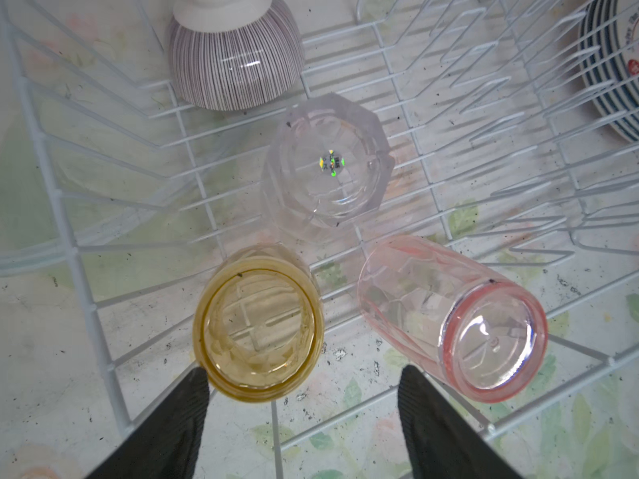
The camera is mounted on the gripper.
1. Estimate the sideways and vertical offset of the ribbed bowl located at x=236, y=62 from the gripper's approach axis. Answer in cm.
Left: 4.4 centimetres; up: 10.1 centimetres
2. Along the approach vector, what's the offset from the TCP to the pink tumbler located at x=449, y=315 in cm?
4.3 centimetres
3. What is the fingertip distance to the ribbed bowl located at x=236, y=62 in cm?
18.5 centimetres
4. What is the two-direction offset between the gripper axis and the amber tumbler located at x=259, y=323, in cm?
Left: 3.8 centimetres; down: 8.6 centimetres
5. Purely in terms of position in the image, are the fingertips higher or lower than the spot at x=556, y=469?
Higher
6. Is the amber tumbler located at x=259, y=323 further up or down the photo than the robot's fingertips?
Up
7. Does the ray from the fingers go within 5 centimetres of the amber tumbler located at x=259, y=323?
Nope
